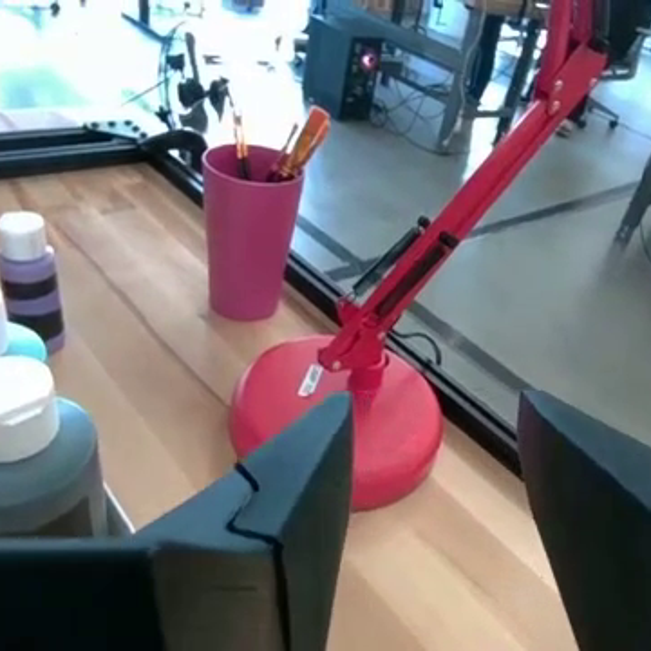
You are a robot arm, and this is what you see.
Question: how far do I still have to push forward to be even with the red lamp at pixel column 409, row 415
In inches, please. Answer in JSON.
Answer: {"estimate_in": 10.4}

